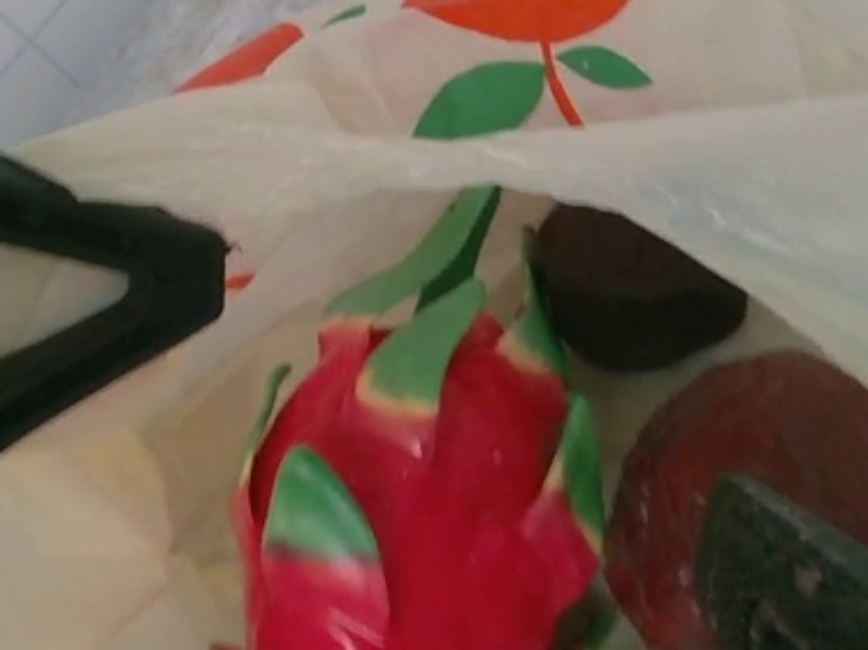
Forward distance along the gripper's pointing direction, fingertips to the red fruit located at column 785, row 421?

approximately 9.1 centimetres

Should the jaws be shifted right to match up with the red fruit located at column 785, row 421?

yes

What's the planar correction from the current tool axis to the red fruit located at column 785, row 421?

right: 10.5 centimetres, then down: 6.1 centimetres

